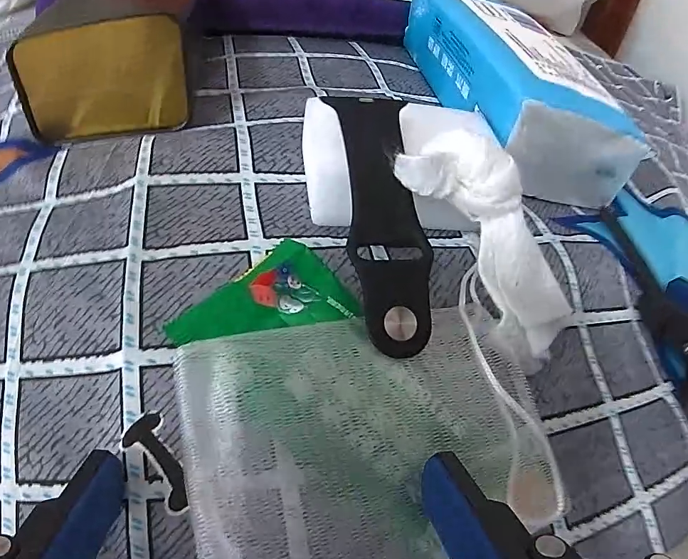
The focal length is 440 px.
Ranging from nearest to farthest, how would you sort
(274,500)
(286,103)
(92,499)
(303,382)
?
(92,499) → (274,500) → (303,382) → (286,103)

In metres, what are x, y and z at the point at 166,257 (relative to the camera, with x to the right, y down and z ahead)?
(-0.060, -0.008, 0.141)

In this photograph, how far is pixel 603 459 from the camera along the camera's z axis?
0.430 feet

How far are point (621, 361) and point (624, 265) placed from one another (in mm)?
57

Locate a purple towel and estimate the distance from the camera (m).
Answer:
(281, 3), 0.245 m

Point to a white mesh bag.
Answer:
(352, 451)

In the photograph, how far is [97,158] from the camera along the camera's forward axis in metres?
0.17

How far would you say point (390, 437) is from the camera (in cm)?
12.0

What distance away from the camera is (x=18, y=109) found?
0.18m

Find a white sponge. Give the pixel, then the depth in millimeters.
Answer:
[323, 166], 151 millimeters

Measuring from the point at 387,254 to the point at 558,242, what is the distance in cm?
10.0

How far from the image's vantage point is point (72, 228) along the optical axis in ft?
0.46

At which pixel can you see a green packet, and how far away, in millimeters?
(273,294), 138 millimeters

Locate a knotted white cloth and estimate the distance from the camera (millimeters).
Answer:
[487, 201], 138 millimeters

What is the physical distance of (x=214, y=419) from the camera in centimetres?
11.2

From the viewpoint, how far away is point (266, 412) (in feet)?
0.38

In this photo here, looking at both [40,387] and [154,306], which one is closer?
[40,387]

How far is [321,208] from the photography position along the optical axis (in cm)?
15.9

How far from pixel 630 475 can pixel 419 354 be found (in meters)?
0.10

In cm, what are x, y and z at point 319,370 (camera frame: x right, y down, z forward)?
(-0.7, 2.7, 12.7)

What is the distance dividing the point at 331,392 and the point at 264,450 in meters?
0.03

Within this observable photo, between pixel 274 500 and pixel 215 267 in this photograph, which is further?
pixel 215 267

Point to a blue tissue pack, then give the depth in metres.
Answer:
(516, 82), 0.166 metres
